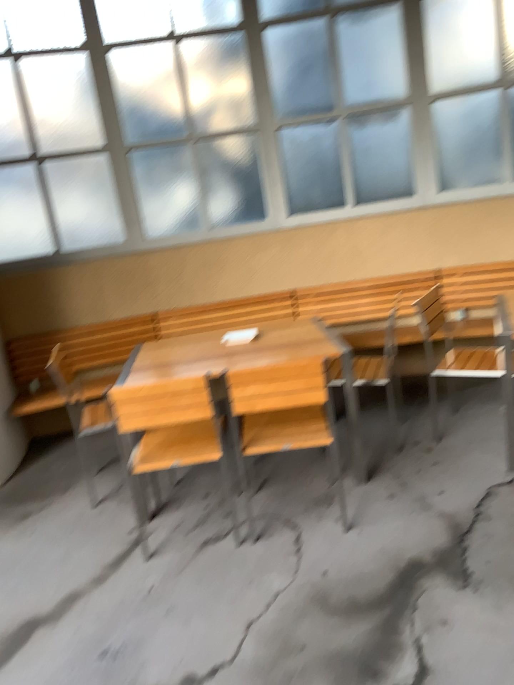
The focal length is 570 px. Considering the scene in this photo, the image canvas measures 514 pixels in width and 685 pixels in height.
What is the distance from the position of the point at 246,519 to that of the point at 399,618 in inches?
38.0

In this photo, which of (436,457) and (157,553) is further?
(436,457)

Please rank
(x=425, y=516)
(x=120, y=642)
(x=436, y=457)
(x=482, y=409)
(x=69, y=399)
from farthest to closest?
1. (x=69, y=399)
2. (x=482, y=409)
3. (x=436, y=457)
4. (x=425, y=516)
5. (x=120, y=642)

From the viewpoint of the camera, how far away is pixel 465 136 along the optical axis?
4.16 meters

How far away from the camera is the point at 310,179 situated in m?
4.41

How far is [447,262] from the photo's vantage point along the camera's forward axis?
4.23m

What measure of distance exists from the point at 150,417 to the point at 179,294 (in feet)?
6.65

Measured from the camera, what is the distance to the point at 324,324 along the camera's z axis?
4.32 m

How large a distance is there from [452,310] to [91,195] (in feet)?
9.28

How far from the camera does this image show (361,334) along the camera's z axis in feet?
13.5

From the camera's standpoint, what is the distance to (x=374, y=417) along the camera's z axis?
3.79m

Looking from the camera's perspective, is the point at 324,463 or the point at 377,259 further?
the point at 377,259

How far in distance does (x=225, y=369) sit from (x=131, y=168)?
7.44 feet

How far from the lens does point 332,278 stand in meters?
4.37

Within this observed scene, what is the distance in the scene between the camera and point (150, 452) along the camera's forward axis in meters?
2.67

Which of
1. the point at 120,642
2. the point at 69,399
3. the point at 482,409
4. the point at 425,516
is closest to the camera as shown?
the point at 120,642

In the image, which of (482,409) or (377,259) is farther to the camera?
(377,259)

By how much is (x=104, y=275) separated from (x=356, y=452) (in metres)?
2.25

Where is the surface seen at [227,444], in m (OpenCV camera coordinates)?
(-0.13, 0.50, 2.63)

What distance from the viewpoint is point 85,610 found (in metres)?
2.34

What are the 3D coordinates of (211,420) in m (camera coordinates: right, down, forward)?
(-0.20, 0.38, 2.53)

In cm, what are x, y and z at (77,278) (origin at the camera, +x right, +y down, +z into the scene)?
(-131, -42, 419)

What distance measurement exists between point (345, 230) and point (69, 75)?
7.53 feet
